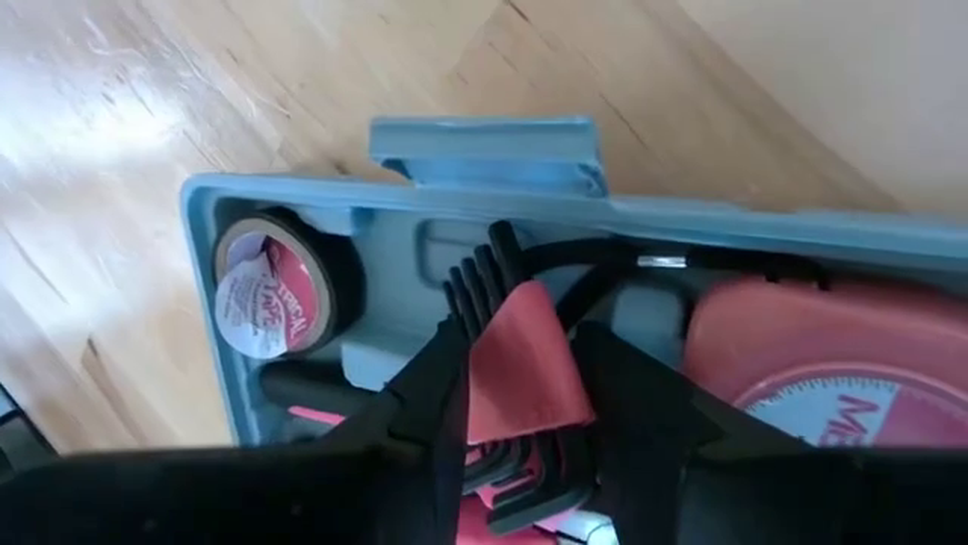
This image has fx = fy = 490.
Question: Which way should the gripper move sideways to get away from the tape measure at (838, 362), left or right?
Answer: Left.

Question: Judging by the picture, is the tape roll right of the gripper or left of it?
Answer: Left.

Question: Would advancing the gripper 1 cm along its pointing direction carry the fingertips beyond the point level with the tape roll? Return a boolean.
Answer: False

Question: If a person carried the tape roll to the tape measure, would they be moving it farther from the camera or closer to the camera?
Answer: Closer.

